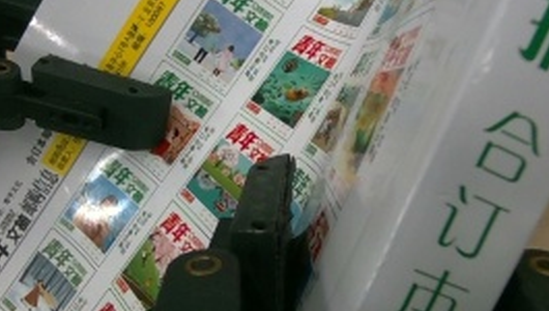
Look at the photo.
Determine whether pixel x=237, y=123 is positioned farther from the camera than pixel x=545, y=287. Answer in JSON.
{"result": true}
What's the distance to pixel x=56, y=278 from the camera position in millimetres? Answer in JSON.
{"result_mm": 172}
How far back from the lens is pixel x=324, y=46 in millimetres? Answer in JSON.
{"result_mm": 149}
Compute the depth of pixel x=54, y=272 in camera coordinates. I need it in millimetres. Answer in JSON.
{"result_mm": 172}
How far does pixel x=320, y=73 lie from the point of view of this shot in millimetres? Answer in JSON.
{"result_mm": 148}
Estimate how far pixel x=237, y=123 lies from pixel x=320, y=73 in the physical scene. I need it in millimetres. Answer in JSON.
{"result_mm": 33}
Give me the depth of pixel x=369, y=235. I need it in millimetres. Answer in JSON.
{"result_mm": 60}
